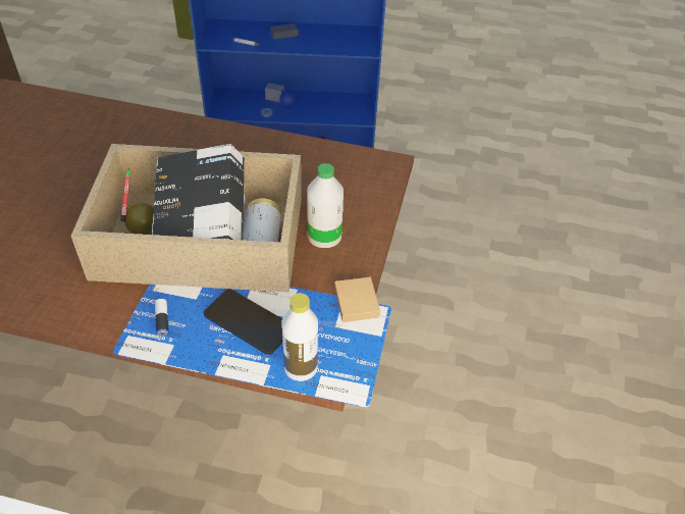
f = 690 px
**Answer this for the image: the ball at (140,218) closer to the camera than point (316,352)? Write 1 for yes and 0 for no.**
0

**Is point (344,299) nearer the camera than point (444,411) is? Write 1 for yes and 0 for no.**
1

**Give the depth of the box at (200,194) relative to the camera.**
4.2 feet

